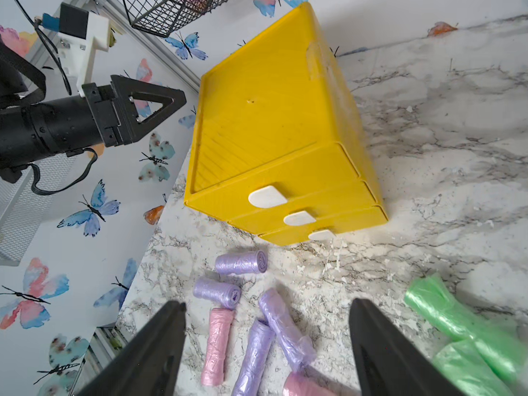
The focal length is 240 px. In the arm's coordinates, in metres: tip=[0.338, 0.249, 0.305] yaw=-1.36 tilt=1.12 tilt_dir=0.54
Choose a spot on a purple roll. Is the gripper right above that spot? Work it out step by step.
Purple roll: pixel (296, 343)
Where the gripper would land: (393, 332)
Gap right in the image: about -0.119 m
Gap up in the image: about -0.012 m
Image right, in the arm's axes = (cos(yaw), sin(yaw)) = (cos(-1.36), sin(-1.36)) = (0.209, -0.978)
Image up, in the arm's axes = (-sin(yaw), cos(yaw)) = (0.978, 0.209)
Move = gap right * image right + gap up * image up = -0.119 * (0.209, -0.978) + (-0.012) * (0.978, 0.209) = (-0.037, 0.114) m
New position = tip + move = (0.338, 0.249) + (-0.037, 0.114) = (0.301, 0.363) m
Distance to move = sqrt((-0.037)^2 + 0.114^2) = 0.120 m
Lined up (within 0.02 m)? 0.120 >= 0.02, so no
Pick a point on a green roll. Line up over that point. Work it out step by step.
Green roll: pixel (429, 298)
Where the gripper would land: (393, 332)
Gap right in the image: about 0.051 m
Gap up in the image: about 0.029 m
Image right, in the arm's axes = (cos(yaw), sin(yaw)) = (cos(-1.36), sin(-1.36)) = (0.209, -0.978)
Image up, in the arm's axes = (-sin(yaw), cos(yaw)) = (0.978, 0.209)
Move = gap right * image right + gap up * image up = 0.051 * (0.209, -0.978) + 0.029 * (0.978, 0.209) = (0.039, -0.044) m
New position = tip + move = (0.338, 0.249) + (0.039, -0.044) = (0.377, 0.205) m
Distance to move = sqrt(0.039^2 + (-0.044)^2) = 0.059 m
Lined up before the move (within 0.02 m)? 0.059 >= 0.02, so no
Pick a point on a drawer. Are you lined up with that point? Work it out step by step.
Drawer: pixel (351, 221)
Where the gripper would land: (393, 332)
Gap right in the image: about -0.012 m
Gap up in the image: about 0.123 m
Image right, in the arm's axes = (cos(yaw), sin(yaw)) = (cos(-1.36), sin(-1.36)) = (0.209, -0.978)
Image up, in the arm's axes = (-sin(yaw), cos(yaw)) = (0.978, 0.209)
Move = gap right * image right + gap up * image up = -0.012 * (0.209, -0.978) + 0.123 * (0.978, 0.209) = (0.118, 0.037) m
New position = tip + move = (0.338, 0.249) + (0.118, 0.037) = (0.456, 0.286) m
Distance to move = sqrt(0.118^2 + 0.037^2) = 0.124 m
Lined up (within 0.02 m)? 0.124 >= 0.02, so no
